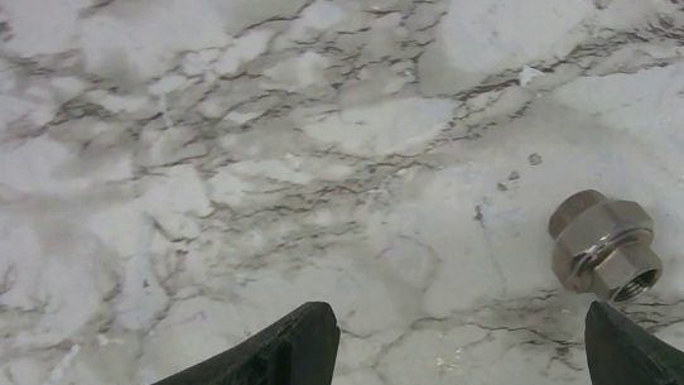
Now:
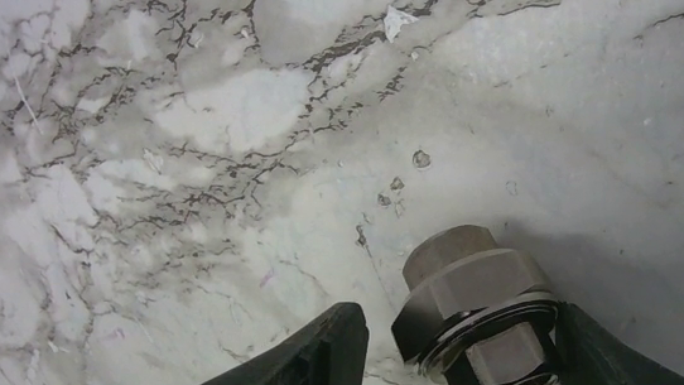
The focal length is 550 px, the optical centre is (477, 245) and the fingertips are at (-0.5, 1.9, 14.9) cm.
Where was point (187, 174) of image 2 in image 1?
[325, 171]
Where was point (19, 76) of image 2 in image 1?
[167, 92]
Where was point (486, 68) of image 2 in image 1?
[588, 105]
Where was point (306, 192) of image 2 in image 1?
[436, 183]
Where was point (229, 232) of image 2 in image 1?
[355, 216]
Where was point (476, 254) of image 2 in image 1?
[594, 206]
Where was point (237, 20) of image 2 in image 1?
[403, 65]
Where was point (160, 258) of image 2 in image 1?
[274, 241]
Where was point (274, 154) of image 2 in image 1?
[414, 156]
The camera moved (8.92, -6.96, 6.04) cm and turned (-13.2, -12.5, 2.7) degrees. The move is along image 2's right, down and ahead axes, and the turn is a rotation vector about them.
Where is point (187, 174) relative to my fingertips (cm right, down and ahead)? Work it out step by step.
In image 1: (325, 171)
Lens distortion: small
With the camera's turn undone = (325, 171) rotated by (13.2, 12.5, -2.7) degrees = (438, 45)
Disparity in x = 438 - 187 = 251 px
Pixels from centre = 438 - 477 = -39 px
Depth = (focal length * move right - pixels from centre * move ahead) / disparity = (550 * 8.92 - (-39) * 6.04) / 251 = (4906 - (-235.56)) / 251 = 5141.56 / 251 = 20.5 cm
Right of the camera = (x - centre x) * depth / focal length = (187 - 477) * 20.5 / 550 = -10.8 cm
Down from the camera = (y - centre y) * depth / focal length = (174 - 245) * 20.5 / 550 = -2.6 cm
Offset = (right, down, depth) - fingertips = (-10.8, -2.6, 20.5) - (-0.5, 1.9, 14.9) = (-10.3, -4.5, 5.6) cm
Between the fingers? no
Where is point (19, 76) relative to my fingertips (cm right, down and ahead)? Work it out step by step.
In image 1: (167, 92)
Lens distortion: small
With the camera's turn undone = (167, 92) rotated by (13.2, 12.5, -2.7) degrees = (281, -21)
Disparity in x = 281 - 19 = 262 px
Pixels from centre = 281 - 477 = -196 px
Depth = (focal length * move right - pixels from centre * move ahead) / disparity = (550 * 8.92 - (-196) * 6.04) / 262 = (4906 - (-1183.84)) / 262 = 6089.84 / 262 = 23.2 cm
Right of the camera ~ -19.6 cm
Down from the camera ~ -7.3 cm
Offset = (right, down, depth) - fingertips = (-19.6, -7.3, 23.2) - (-0.5, 1.9, 14.9) = (-19.1, -9.2, 8.3) cm
Between the fingers? no
